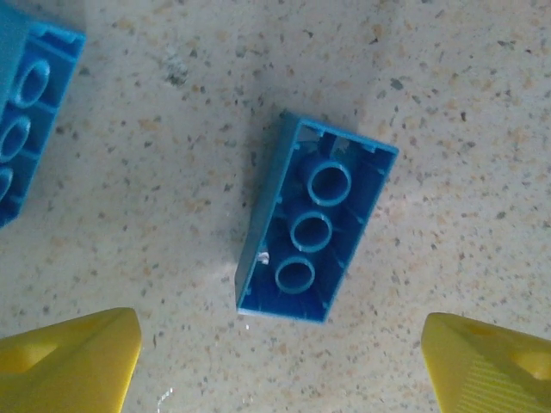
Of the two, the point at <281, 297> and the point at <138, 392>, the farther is the point at <138, 392>.
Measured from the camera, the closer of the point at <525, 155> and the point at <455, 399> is the point at <455, 399>.
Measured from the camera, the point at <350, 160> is 0.107 metres away.
